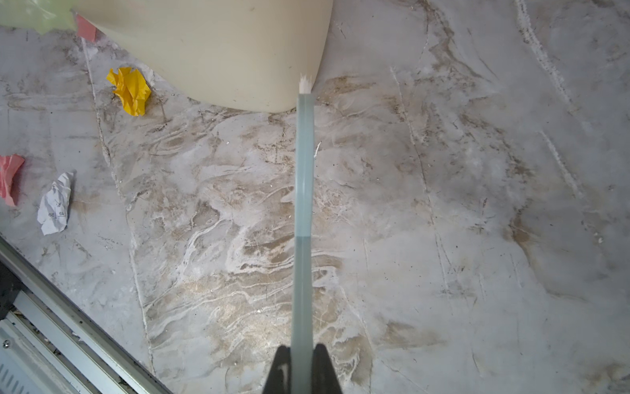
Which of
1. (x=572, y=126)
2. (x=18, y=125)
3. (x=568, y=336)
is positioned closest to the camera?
(x=568, y=336)

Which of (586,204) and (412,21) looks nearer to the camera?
(586,204)

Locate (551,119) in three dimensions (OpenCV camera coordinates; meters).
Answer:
(0.230, -0.070, 0.278)

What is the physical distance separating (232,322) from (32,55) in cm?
48.7

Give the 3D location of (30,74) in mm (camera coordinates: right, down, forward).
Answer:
(-432, -173, 388)

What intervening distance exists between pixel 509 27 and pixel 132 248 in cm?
48.8

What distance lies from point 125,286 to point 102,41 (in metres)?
0.326

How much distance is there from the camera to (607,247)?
0.837ft

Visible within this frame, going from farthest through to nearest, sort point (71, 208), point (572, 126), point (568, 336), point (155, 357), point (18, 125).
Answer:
point (18, 125) → point (71, 208) → point (155, 357) → point (572, 126) → point (568, 336)

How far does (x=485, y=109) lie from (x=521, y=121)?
0.034 meters

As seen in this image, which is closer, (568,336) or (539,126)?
(568,336)

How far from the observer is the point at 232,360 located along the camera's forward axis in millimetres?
286

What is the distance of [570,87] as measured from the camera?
28.0 cm

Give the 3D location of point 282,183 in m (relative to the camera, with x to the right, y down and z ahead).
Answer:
(-0.039, -0.014, 0.307)

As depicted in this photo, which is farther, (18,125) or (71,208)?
(18,125)

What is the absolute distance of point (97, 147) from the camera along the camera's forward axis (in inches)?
13.86

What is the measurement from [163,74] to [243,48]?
0.122m

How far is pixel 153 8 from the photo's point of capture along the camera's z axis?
161mm

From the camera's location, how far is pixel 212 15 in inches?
6.42

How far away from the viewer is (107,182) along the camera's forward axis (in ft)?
1.121

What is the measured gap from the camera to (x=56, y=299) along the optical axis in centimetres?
33.0

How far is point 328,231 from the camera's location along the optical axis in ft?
0.955

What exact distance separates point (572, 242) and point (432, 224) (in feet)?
0.395
